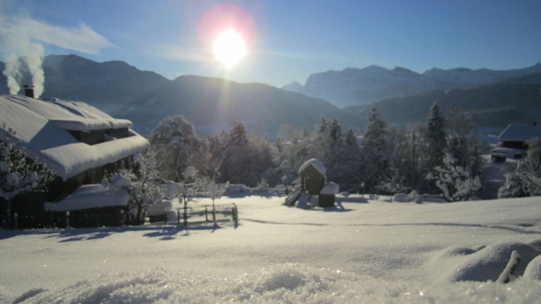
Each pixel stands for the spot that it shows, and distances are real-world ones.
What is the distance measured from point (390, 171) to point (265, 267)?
42.0m

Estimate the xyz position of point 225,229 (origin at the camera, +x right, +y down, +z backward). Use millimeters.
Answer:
(-2000, 3450, -14039)

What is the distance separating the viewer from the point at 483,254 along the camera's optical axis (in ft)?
18.6

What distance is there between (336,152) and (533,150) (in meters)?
23.9

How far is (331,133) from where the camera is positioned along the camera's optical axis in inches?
1956

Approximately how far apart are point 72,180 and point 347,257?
1731 centimetres

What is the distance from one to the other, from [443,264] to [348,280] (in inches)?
98.1

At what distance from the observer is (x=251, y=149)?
5275cm

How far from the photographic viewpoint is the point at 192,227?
1473cm

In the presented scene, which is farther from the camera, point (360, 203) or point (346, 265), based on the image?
point (360, 203)

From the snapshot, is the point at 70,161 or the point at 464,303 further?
the point at 70,161

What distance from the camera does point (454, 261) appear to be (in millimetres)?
5945

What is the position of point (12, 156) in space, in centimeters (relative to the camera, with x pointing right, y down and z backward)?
(-1292, 21, -1572)

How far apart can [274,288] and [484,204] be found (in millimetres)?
14046

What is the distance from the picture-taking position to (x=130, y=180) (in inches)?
720

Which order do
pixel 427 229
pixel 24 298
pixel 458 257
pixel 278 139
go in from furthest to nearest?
1. pixel 278 139
2. pixel 427 229
3. pixel 458 257
4. pixel 24 298

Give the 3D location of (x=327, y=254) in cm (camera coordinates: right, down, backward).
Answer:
(127, 229, -703)

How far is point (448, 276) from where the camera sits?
5352mm

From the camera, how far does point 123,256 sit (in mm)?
8070

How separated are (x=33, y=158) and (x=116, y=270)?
1399 cm

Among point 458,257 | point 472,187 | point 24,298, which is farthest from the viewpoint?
point 472,187

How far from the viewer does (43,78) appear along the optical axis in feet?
102

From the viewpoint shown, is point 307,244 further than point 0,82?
No
